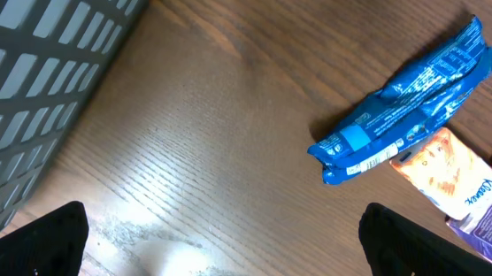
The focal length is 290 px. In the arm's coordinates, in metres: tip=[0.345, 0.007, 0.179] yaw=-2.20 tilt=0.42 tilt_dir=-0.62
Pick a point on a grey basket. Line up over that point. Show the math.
Grey basket: pixel (37, 14)
Spot straight below the gripper: (220, 143)
Gap right in the image ~ -0.085 m
Gap up in the image ~ 0.079 m
Image right, in the arm's axes = (cos(yaw), sin(yaw)) = (cos(-2.20), sin(-2.20)) = (-0.589, -0.808)
Image up, in the arm's axes = (-sin(yaw), cos(yaw)) = (0.808, -0.589)
Move = gap right * image right + gap up * image up = -0.085 * (-0.589, -0.808) + 0.079 * (0.808, -0.589) = (0.114, 0.022) m
Goal = tip + move = (0.345, 0.007) + (0.114, 0.022) = (0.459, 0.029) m
Length of the move = sqrt(0.114**2 + 0.022**2) = 0.116 m
Lined up to begin with (within 0.02 m)? 0.116 >= 0.02, so no
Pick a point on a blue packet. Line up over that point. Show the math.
Blue packet: pixel (409, 108)
Spot straight below the gripper: (220, 143)
Gap right in the image ~ 0.168 m
Gap up in the image ~ 0.037 m
Image right, in the arm's axes = (cos(yaw), sin(yaw)) = (cos(-2.20), sin(-2.20)) = (-0.589, -0.808)
Image up, in the arm's axes = (-sin(yaw), cos(yaw)) = (0.808, -0.589)
Move = gap right * image right + gap up * image up = 0.168 * (-0.589, -0.808) + 0.037 * (0.808, -0.589) = (-0.069, -0.158) m
Goal = tip + move = (0.345, 0.007) + (-0.069, -0.158) = (0.276, -0.151) m
Length of the move = sqrt((-0.069)**2 + (-0.158)**2) = 0.172 m
Lined up to begin with (within 0.02 m)? 0.172 >= 0.02, so no
